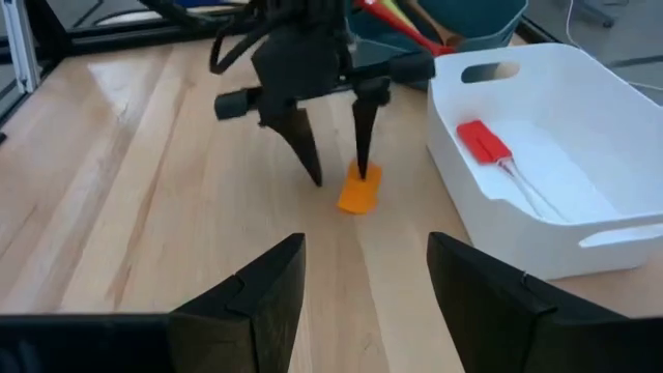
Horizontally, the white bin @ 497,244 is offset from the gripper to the right.
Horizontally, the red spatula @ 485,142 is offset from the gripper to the right.
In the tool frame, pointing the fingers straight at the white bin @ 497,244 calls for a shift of 9.5 cm to the right and 5.4 cm down.
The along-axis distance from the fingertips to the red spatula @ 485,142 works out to 22.3 cm.
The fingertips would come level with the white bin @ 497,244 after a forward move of 9.4 cm.
